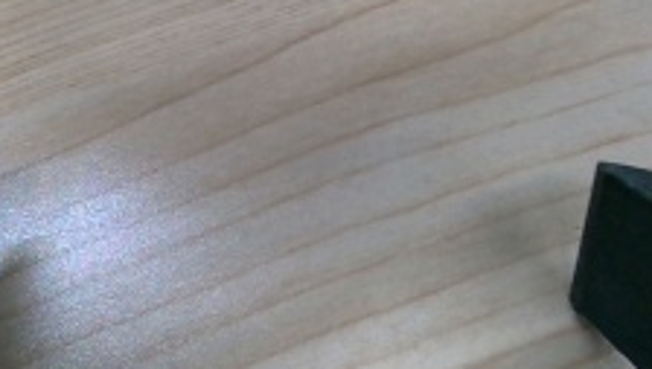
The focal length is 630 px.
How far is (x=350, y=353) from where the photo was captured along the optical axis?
0.319ft

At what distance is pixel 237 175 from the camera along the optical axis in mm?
108

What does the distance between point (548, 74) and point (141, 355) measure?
0.295 ft

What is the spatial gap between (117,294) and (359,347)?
0.038 metres

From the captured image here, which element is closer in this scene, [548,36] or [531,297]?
[531,297]

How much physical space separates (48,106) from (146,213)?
2.9cm

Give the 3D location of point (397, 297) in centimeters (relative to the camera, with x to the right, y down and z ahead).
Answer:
(1.1, 1.8, 10.2)

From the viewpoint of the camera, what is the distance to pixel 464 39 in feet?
0.419

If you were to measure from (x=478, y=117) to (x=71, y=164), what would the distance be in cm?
7.3

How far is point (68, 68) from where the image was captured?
112 millimetres

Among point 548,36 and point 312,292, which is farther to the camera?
point 548,36

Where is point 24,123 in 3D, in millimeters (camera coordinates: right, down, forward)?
(-54, -11, 106)

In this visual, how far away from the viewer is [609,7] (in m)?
0.137

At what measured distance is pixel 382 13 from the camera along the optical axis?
128 millimetres

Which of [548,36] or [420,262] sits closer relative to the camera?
[420,262]

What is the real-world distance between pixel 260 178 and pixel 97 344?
3.8 cm

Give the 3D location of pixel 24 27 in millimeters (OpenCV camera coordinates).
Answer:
(-59, -31, 115)

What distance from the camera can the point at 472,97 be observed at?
0.400ft

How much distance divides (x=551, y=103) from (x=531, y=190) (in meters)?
0.019

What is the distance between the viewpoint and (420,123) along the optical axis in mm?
118

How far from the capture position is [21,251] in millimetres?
96
